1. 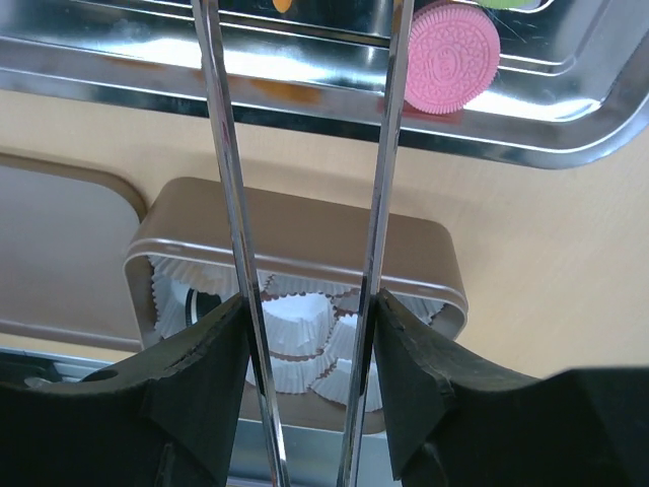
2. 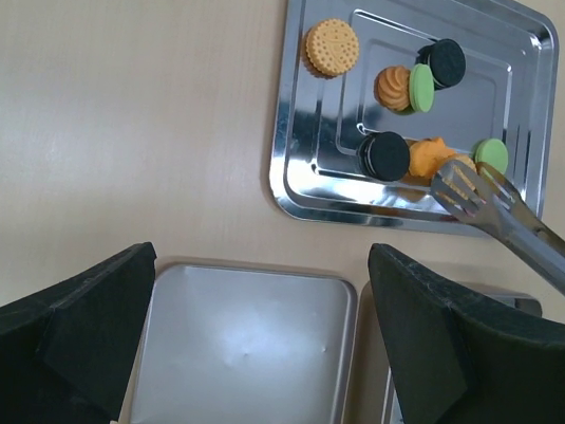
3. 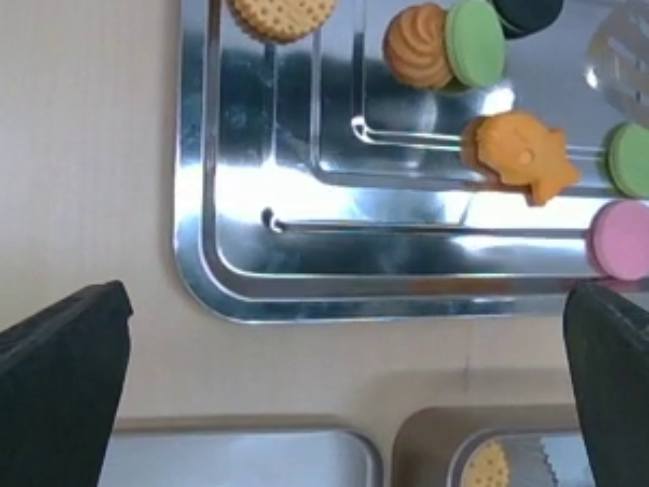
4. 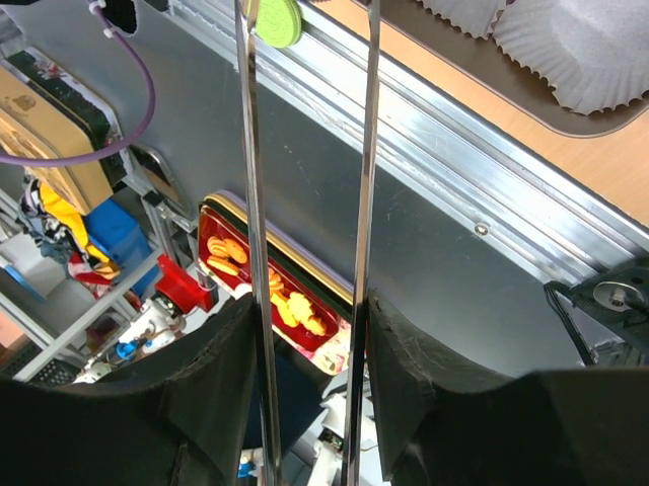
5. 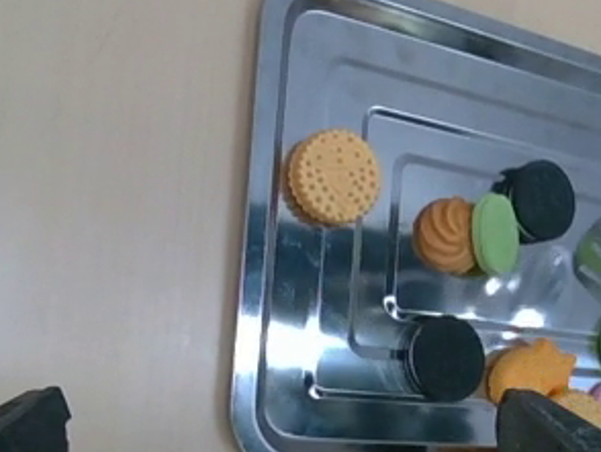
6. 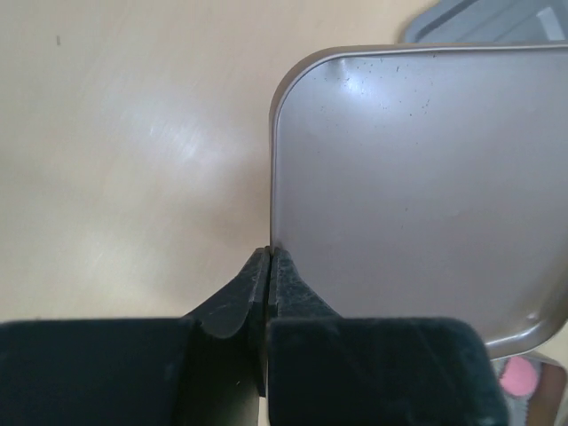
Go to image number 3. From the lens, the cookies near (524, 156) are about 41.8 cm away.
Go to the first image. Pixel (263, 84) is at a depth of 18.8 cm.
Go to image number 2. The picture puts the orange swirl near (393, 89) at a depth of 38.0 cm.
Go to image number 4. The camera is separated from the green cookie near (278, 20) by 28.0 cm.
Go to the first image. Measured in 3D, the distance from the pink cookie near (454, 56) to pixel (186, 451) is 17.3 cm.
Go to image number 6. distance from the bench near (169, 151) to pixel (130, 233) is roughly 8.1 cm
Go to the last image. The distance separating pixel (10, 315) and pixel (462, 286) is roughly 34.9 cm.
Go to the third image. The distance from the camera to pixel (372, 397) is 40.3 cm.
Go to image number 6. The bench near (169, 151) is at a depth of 30.9 cm.
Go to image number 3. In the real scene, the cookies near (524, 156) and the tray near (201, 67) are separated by 16.6 cm, point to point.
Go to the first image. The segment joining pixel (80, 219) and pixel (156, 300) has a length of 7.0 cm.
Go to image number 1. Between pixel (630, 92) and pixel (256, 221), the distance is 18.6 cm.
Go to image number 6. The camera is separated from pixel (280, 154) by 13.4 cm.
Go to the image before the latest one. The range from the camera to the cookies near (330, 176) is 40.0 cm.
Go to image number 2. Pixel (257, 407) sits 35.1 cm from the camera.
